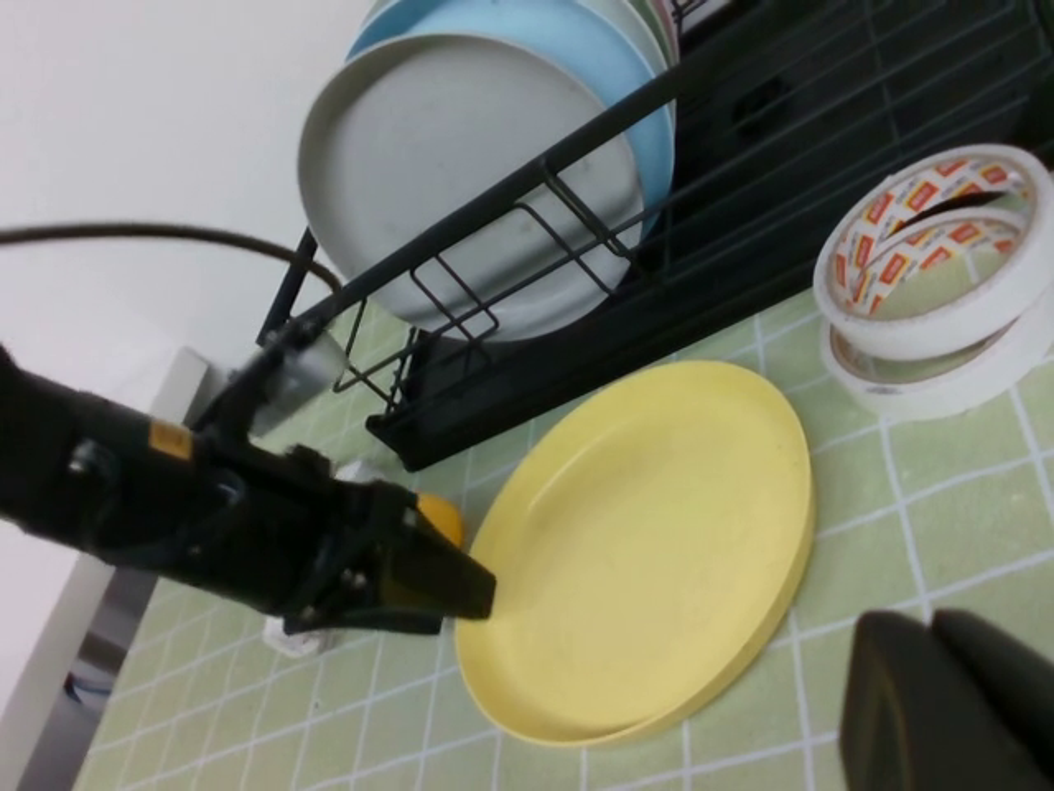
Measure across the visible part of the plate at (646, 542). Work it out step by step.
Actual size ≈ 18.7 cm
Edges: (485, 713), (790, 407)
Size in the image = √((790 - 485)² + (713 - 407)²) = 432 px
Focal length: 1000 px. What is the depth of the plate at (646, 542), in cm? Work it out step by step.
Depth = focal length · actual size / size in the image = 1000 · 18.7 / 432 = 43.3 cm
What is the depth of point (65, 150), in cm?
80.7
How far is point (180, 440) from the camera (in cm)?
39.2
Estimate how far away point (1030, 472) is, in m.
0.348
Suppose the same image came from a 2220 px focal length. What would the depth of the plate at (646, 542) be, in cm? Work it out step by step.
Depth = focal length · actual size / size in the image = 2220 · 18.7 / 432 = 96.1 cm
